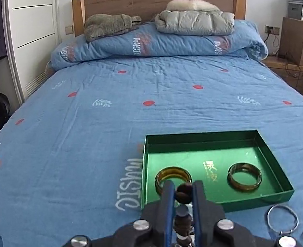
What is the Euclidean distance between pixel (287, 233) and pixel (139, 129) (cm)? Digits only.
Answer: 46.3
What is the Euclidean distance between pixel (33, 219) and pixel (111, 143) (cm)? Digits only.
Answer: 28.9
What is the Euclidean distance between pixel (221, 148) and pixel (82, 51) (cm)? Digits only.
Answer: 117.4
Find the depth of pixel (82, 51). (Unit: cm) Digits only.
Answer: 127.8
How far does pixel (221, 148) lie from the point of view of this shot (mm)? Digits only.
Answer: 483
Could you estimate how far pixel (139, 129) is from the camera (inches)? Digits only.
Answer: 23.2
